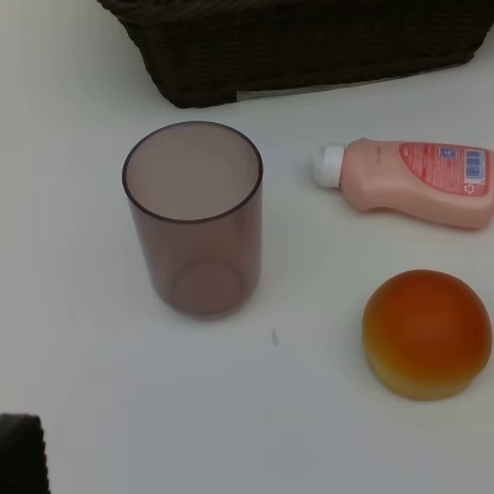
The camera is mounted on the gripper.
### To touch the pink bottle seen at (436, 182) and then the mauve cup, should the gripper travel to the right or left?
Left.

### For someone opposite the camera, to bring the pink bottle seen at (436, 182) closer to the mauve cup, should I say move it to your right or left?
Right.

